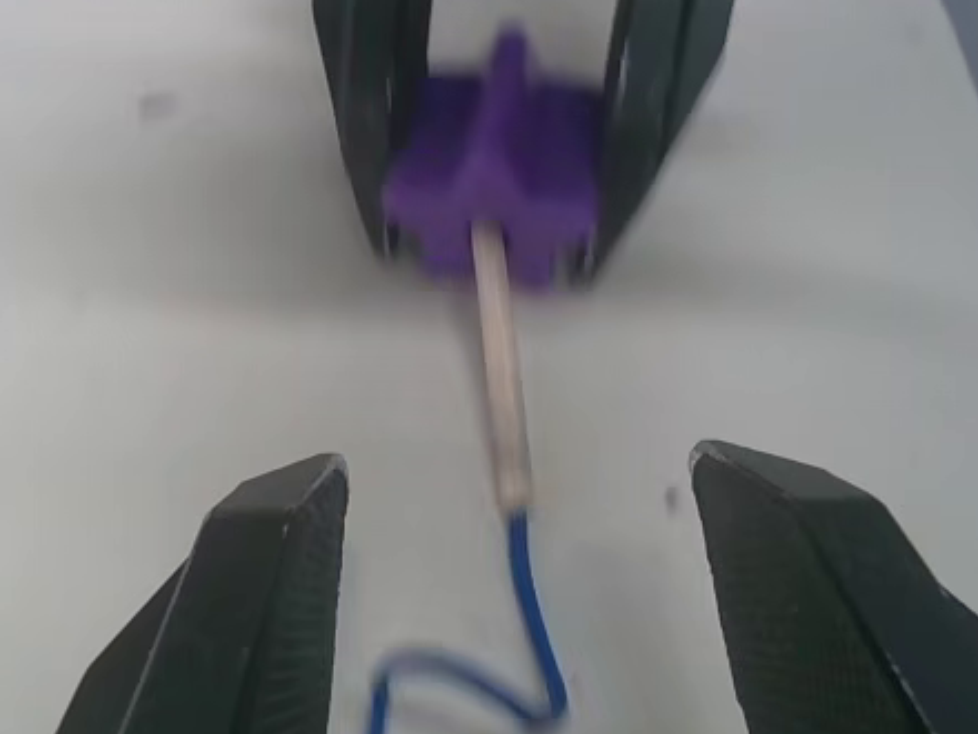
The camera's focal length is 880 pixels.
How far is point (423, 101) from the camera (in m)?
0.144
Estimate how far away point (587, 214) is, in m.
0.134
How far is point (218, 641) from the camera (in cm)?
6.3
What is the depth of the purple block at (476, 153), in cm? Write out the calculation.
True span ≈ 3.0 cm
Edges: (406, 145), (596, 167)
Apparent span = sqrt((596 - 406)^2 + (167 - 145)^2) = 191 px
Distance = focal length * true span / apparent span = 880 * 3.0 / 191 = 13.8 cm
